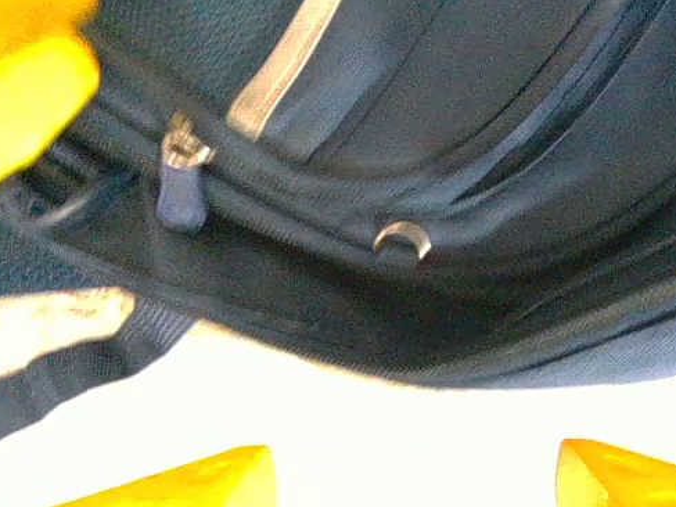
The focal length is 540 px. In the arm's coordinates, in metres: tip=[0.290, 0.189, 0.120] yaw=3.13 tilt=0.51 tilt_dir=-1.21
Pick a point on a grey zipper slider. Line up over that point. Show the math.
Grey zipper slider: at (180, 182)
Spot straight below the gripper: (472, 371)
Gap right in the image ≈ -0.071 m
Gap up in the image ≈ 0.061 m
Image right, in the arm's axes = (cos(yaw), sin(yaw)) = (cos(3.13), sin(3.13)) = (-1.000, 0.012)
Image up, in the arm's axes = (-sin(yaw), cos(yaw)) = (-0.012, -1.000)
Move = gap right × image right + gap up × image up = -0.071 × (-1.000, 0.012) + 0.061 × (-0.012, -1.000) = (0.070, -0.062) m
New position = tip + move = (0.290, 0.189) + (0.070, -0.062) = (0.360, 0.127) m
Length of the move = √(0.070² + (-0.062)²) = 0.094 m
Lined up to begin with (within 0.02 m)? 0.094 ≥ 0.02, so no
